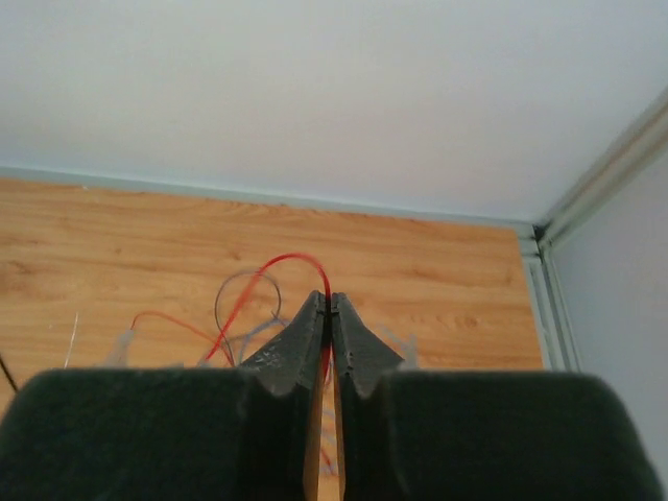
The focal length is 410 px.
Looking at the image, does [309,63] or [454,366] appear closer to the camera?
[309,63]

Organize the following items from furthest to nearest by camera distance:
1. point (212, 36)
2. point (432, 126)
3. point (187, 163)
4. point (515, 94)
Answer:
point (187, 163) > point (432, 126) > point (515, 94) > point (212, 36)

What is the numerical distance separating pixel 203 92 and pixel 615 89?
1.460 feet

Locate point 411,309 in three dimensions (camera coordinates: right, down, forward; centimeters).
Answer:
(10.3, 7.9, 52.0)

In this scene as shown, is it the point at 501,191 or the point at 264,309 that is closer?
the point at 264,309

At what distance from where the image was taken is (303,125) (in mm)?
488

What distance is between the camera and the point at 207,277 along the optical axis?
1.684ft

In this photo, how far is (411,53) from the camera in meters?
0.402

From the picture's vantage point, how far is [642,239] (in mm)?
461

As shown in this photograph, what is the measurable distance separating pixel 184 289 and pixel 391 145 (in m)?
0.315

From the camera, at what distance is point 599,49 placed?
38.7 centimetres

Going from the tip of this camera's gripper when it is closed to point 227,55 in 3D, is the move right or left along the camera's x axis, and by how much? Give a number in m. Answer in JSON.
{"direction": "left", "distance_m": 0.100}

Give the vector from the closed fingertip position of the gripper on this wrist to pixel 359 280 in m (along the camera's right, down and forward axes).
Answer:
(0.044, 0.023, 0.385)

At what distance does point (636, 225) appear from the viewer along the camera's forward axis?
473 millimetres

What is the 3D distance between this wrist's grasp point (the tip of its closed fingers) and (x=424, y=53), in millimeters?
344

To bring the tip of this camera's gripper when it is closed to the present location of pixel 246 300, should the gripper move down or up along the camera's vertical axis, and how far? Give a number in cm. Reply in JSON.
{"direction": "down", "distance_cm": 4.5}

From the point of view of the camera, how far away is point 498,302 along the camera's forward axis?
0.538m

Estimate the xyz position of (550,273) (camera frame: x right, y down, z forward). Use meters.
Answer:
(0.324, 0.039, 0.595)

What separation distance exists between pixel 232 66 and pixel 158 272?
0.868 feet

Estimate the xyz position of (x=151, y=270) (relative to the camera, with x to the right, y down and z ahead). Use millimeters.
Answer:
(-226, 29, 510)

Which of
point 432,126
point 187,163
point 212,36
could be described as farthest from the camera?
point 187,163

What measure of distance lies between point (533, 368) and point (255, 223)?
0.414 metres

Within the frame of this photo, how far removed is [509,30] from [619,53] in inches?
4.53

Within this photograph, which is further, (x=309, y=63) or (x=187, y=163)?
(x=187, y=163)

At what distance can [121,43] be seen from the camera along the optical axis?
406mm

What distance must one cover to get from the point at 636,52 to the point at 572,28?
75mm

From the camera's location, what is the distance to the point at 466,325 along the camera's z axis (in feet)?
1.694
